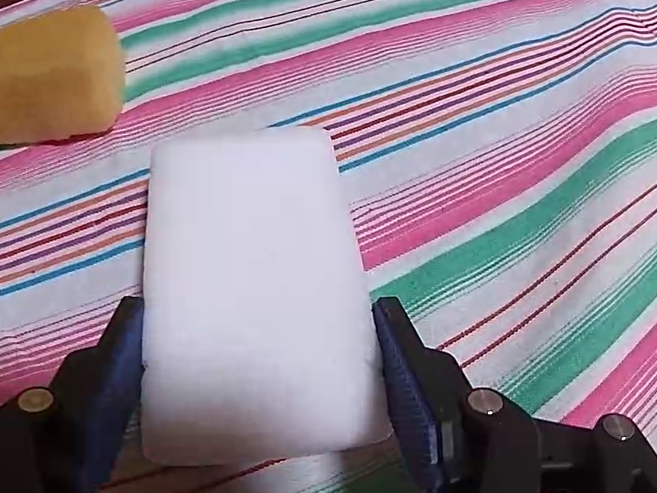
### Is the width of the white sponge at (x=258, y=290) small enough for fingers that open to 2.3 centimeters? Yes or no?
no

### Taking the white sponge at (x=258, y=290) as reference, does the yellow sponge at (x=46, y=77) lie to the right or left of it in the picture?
left

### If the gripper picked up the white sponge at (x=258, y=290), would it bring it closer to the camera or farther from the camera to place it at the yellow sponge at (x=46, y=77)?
farther

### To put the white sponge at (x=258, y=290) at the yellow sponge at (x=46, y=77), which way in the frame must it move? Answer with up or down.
up

